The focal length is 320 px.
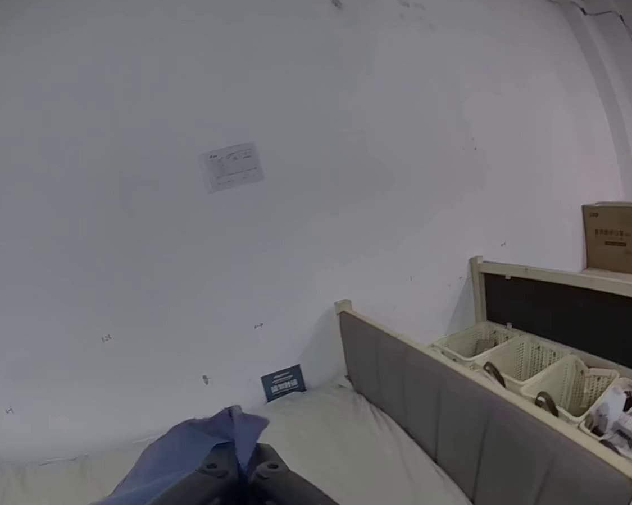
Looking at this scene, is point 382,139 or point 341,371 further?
point 382,139

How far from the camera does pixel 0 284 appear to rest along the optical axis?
855 mm

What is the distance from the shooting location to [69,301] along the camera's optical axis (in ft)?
3.200

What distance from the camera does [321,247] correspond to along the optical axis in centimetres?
133.6

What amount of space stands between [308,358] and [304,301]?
252 mm

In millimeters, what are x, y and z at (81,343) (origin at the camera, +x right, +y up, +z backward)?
(-924, -338, -986)

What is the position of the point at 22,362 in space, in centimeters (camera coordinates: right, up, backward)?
(-121.9, -41.8, -87.7)

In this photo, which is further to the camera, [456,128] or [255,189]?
[456,128]

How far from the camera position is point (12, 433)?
2.675ft

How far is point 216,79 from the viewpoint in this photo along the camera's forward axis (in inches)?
46.81

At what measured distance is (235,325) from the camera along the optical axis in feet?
3.976

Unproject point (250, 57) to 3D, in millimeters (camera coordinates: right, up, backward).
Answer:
(-240, 871, -1238)

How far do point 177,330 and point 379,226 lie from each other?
3.174ft

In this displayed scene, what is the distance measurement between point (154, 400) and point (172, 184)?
89.0 cm

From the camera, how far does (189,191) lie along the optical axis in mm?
1155

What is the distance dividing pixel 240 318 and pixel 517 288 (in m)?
1.302

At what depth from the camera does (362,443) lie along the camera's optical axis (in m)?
0.830

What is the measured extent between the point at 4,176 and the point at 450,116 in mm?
2143

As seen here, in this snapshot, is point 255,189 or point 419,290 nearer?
point 255,189

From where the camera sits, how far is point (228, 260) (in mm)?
1206

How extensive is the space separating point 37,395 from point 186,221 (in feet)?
3.342
